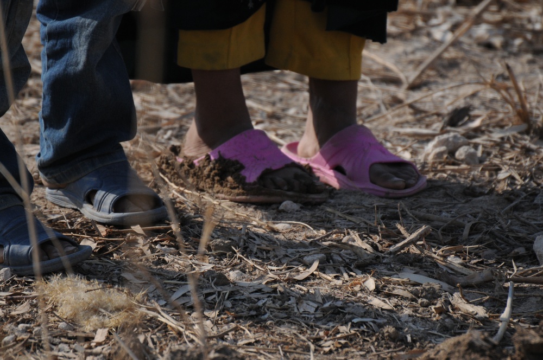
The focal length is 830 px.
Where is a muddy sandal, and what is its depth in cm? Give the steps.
Position in the image: (245, 171)
Opposite edges: (162, 161), (327, 189)
Span in the image = √((327 - 162)² + (189 - 161)²) = 167 px
Physical span ≈ 23.1 cm
Distance = focal length × physical span / span in the image = 830 × 23.1 / 167 = 114.8 cm
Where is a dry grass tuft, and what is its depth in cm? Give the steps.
Position in the image: (91, 303)
Opposite edges: (40, 289), (138, 317)
Span in the image = √((138 - 40)² + (317 - 289)²) = 102 px
Physical span ≈ 10.9 cm
Distance = focal length × physical span / span in the image = 830 × 10.9 / 102 = 88.7 cm
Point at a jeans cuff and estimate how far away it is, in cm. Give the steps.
Position in the image: (80, 168)
Opposite edges: (41, 178), (125, 155)
Span in the image = √((125 - 41)² + (178 - 155)²) = 87 px
Physical span ≈ 11.2 cm
Distance = focal length × physical span / span in the image = 830 × 11.2 / 87 = 106.9 cm
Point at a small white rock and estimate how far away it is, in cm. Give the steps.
Position in the image: (447, 142)
Opposite edges: (426, 145), (468, 140)
Span in the image = √((468 - 426)² + (145 - 140)²) = 42 px
Physical span ≈ 6.8 cm
Distance = focal length × physical span / span in the image = 830 × 6.8 / 42 = 134.4 cm
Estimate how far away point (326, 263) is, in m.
0.994
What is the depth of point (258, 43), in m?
1.156
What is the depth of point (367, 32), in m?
1.183
